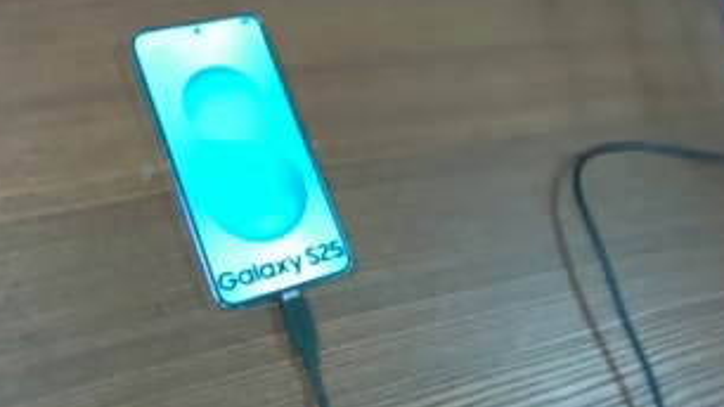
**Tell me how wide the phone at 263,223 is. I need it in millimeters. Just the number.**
69

